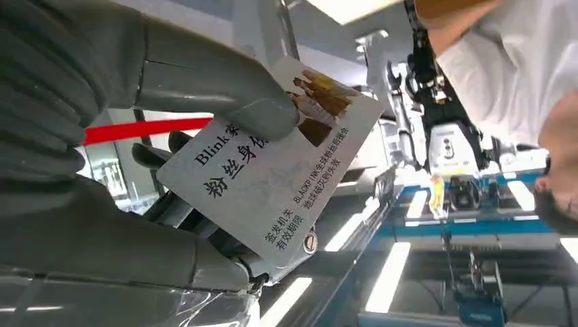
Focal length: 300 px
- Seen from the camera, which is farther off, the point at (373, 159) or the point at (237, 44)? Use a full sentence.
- Comparing how far the point at (373, 159) and the point at (237, 44) are from the camera, the farther is the point at (373, 159).
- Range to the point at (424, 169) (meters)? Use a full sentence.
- The point at (424, 169) is at a depth of 2.09 metres.
